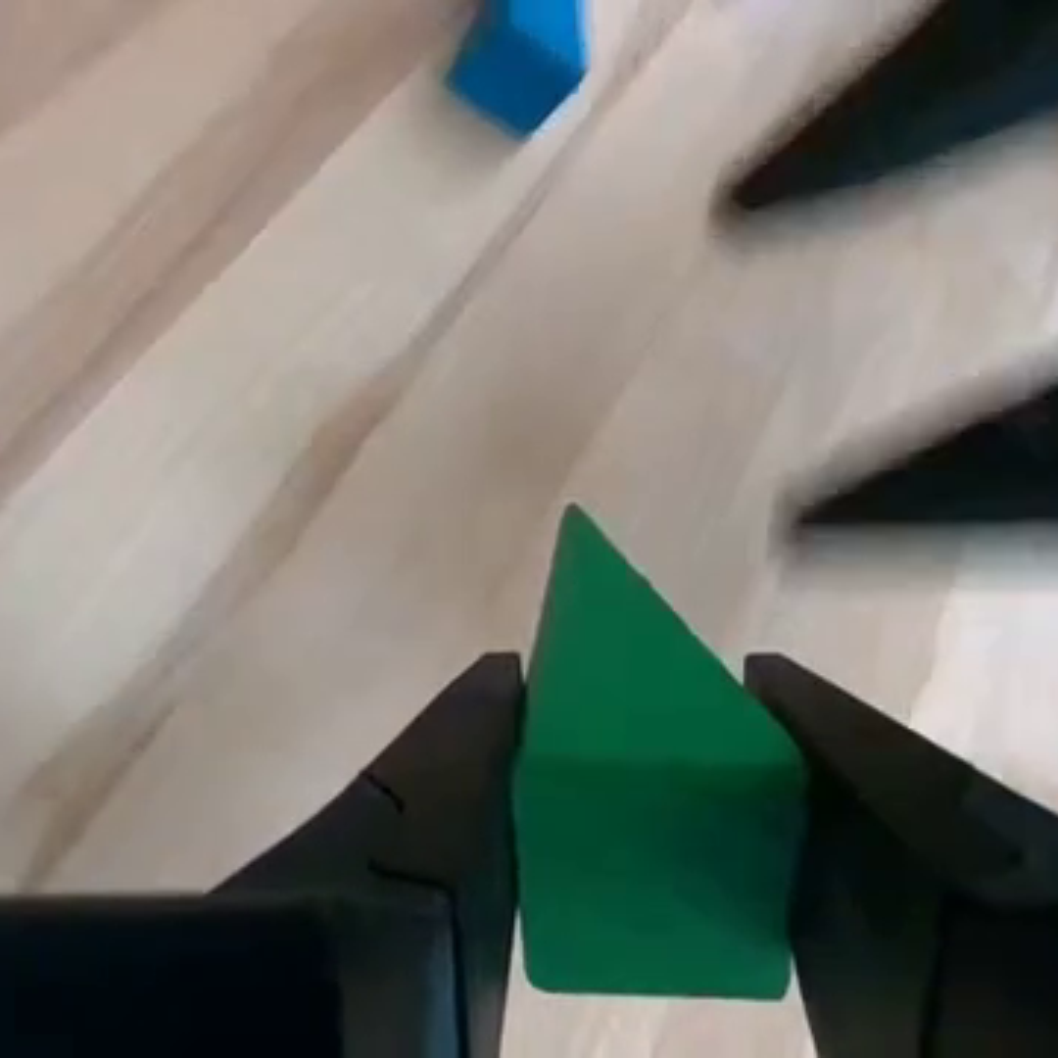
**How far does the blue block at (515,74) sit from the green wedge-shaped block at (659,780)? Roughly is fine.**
21 centimetres

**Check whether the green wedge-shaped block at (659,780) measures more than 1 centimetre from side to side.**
yes

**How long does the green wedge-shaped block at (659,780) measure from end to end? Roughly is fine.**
4 centimetres

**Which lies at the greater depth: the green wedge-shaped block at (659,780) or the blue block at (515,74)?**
the blue block

